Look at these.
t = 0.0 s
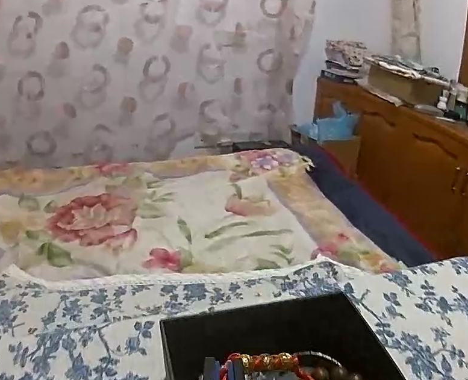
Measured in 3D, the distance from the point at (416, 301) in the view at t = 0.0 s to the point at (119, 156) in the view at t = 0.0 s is 6.2 feet.
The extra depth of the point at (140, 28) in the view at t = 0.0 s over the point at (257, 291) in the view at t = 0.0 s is 3.5 feet.
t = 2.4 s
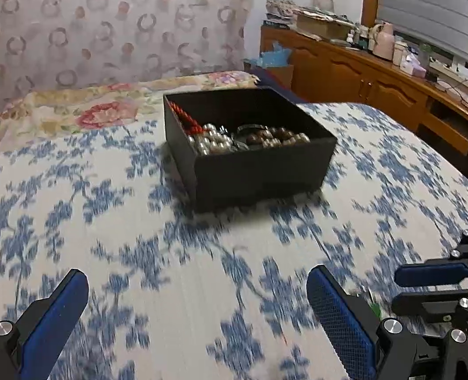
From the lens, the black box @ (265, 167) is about 0.7 feet away.
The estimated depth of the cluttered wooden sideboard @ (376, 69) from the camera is 4.2 feet.
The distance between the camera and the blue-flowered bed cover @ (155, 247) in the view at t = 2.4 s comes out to 0.6 feet.
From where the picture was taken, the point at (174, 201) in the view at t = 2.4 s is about 0.7 feet away.
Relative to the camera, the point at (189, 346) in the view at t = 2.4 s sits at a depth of 0.4 feet.
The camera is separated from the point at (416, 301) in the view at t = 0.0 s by 1.1 feet.
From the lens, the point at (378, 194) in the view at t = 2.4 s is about 0.9 feet away.
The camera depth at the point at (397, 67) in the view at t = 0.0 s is 5.2 feet.
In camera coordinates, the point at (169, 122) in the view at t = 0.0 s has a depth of 6.6 feet.
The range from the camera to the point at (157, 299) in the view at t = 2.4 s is 0.5 feet.
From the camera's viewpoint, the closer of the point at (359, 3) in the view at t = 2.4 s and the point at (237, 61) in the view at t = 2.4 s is the point at (359, 3) in the view at t = 2.4 s.
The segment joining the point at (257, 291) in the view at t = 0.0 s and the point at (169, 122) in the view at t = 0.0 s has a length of 4.9 feet.
